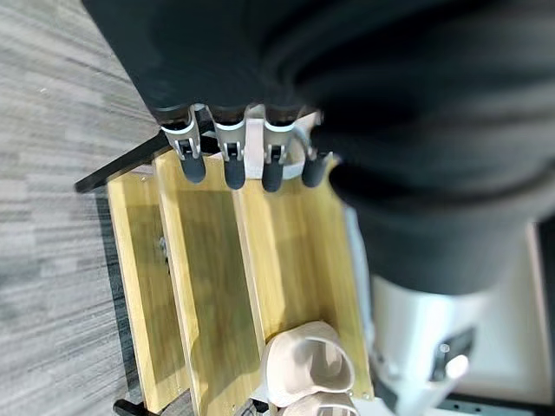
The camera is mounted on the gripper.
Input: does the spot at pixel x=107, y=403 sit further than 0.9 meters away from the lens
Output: No
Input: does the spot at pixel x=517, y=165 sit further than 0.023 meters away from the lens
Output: Yes
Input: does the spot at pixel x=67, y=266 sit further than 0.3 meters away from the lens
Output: Yes
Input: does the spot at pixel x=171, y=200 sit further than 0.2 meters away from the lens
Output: Yes
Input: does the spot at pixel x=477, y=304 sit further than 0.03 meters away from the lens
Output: Yes
